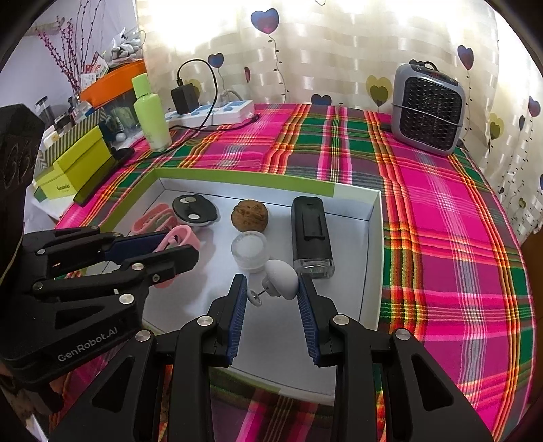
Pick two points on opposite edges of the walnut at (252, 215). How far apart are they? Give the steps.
True size: about 3.0 cm
Opposite edges: (231, 215), (268, 216)
Apparent size = sqrt((268 - 231)^2 + (216 - 215)^2) = 37 px
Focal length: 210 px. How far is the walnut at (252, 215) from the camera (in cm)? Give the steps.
Depth = focal length * true size / apparent size = 210 * 3.0 / 37 = 17.0 cm
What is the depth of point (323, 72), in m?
0.35
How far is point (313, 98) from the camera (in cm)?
38.6
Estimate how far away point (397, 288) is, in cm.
12.8
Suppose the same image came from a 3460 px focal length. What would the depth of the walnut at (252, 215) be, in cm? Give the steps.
Depth = focal length * true size / apparent size = 3460 * 3.0 / 37 = 280.5 cm
